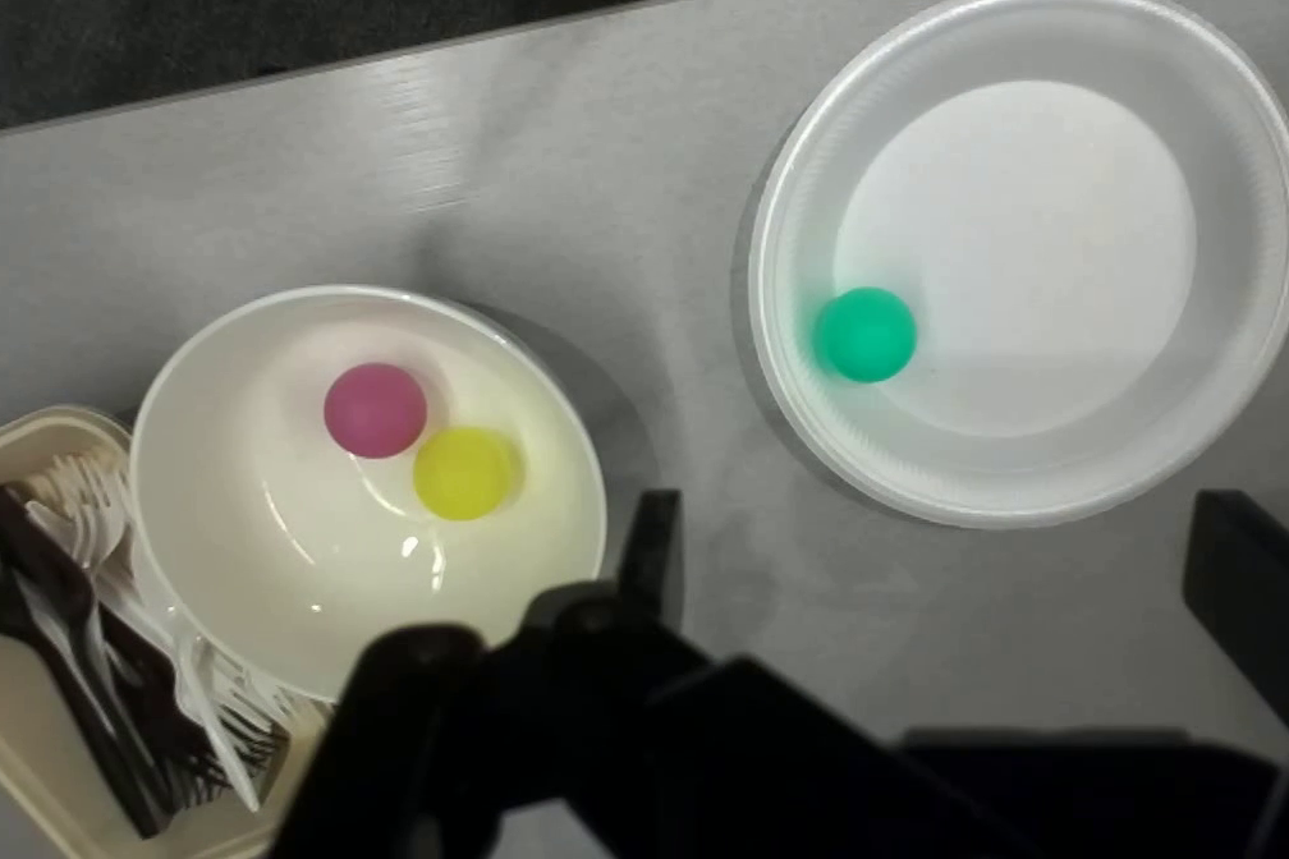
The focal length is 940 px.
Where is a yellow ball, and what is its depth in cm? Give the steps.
Pixel: (464, 458)
Edges: (413, 473), (517, 473)
Apparent span = 517 - 413 = 104 px
True span: about 4.2 cm
Distance from the camera = focal length * true span / apparent span = 940 * 4.2 / 104 = 38.0 cm
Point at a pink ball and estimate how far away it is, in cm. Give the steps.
Pixel: (372, 400)
Edges: (375, 363), (375, 458)
Apparent span = 458 - 363 = 95 px
True span: about 3.8 cm
Distance from the camera = focal length * true span / apparent span = 940 * 3.8 / 95 = 37.6 cm
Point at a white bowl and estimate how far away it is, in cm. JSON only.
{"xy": [1037, 173], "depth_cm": 38.9}
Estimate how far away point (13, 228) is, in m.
0.389
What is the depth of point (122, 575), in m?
0.443
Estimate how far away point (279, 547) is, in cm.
40.8
